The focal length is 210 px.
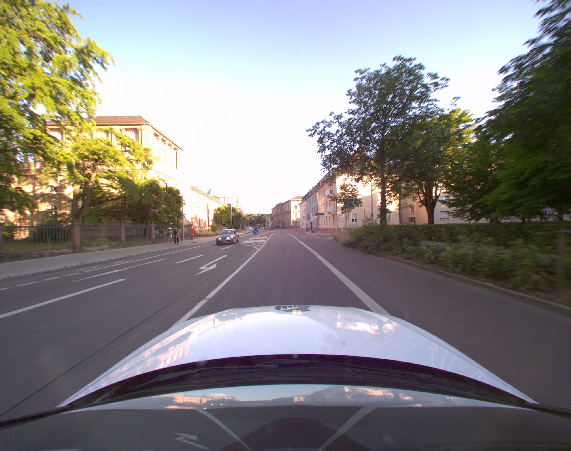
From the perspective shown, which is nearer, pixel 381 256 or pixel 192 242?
pixel 381 256

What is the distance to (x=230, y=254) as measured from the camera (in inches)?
486

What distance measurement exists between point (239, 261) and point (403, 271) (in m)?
6.46

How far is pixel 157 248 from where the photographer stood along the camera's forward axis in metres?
18.1

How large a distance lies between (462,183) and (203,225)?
4882cm

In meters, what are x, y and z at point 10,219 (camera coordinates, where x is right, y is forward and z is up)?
(-35.58, 27.26, 0.60)

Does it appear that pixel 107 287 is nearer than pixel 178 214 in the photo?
Yes

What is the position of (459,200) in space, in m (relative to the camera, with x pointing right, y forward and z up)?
(13.32, 16.74, 1.81)

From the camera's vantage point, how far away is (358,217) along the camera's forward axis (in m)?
41.0

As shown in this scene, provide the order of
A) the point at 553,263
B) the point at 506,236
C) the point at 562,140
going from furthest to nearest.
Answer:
1. the point at 506,236
2. the point at 553,263
3. the point at 562,140

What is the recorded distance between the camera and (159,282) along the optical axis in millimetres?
6284

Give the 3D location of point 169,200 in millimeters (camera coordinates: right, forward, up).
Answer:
(-13091, 23283, 2610)

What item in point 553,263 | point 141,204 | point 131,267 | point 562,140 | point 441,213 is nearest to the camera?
point 562,140

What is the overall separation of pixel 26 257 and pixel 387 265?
18.7 m

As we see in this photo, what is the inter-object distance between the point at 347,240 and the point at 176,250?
13276 mm

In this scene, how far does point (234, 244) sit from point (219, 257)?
31.6ft

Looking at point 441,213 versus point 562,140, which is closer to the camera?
point 562,140

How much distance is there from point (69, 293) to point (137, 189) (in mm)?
15366

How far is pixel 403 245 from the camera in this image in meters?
10.6

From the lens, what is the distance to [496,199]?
12235 millimetres

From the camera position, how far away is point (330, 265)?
8.32 m

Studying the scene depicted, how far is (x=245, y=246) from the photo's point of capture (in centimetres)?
1697

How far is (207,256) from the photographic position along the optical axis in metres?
11.8
